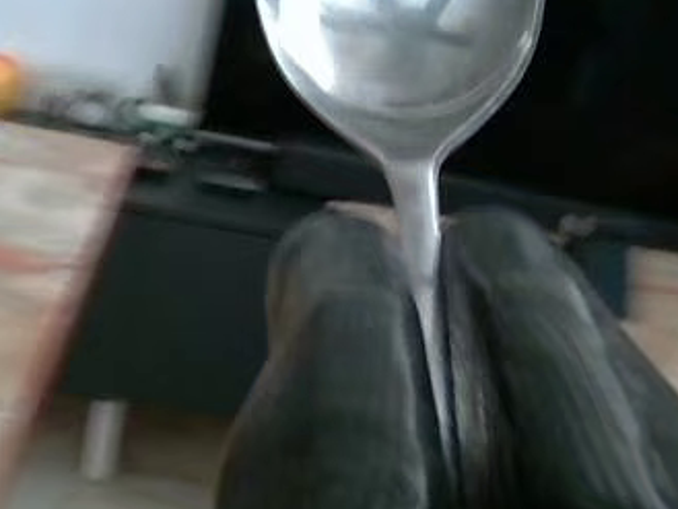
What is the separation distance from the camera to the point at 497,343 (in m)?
0.070

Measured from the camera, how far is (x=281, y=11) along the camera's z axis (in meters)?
0.117

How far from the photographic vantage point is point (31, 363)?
413 mm

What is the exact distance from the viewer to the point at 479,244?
0.286 feet

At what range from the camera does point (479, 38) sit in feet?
0.384

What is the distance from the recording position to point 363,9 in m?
0.117

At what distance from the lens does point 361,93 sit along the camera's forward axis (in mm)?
115

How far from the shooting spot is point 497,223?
0.092 metres
